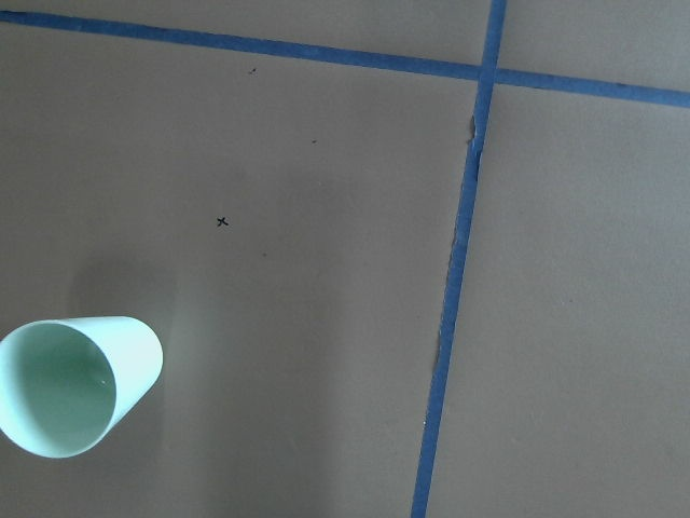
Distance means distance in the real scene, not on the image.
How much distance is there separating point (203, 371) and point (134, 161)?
0.512 ft

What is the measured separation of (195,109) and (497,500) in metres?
0.342

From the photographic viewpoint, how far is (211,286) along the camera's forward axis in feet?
1.149

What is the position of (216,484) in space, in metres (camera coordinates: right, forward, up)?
(-0.092, 0.354, -0.161)

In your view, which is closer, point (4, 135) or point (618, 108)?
point (618, 108)

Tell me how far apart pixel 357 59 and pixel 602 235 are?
203mm

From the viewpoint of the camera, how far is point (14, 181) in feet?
1.169

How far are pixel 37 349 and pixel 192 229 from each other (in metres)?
0.120

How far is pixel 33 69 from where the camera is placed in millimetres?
353

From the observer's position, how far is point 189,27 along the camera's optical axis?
0.346 meters

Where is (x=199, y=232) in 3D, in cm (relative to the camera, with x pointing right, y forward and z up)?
(-10.3, 35.0, 1.7)

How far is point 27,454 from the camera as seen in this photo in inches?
14.22

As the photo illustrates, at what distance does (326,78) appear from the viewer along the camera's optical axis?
34.2 cm

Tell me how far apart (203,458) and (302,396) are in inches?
3.32

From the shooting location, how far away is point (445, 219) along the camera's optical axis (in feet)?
1.115

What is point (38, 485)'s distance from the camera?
0.361 metres

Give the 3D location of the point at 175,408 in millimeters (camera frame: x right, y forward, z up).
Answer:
(-122, 354, -107)

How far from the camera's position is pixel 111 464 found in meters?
0.358

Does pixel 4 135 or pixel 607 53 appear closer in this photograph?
pixel 607 53

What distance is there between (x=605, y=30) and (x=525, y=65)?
0.186 ft
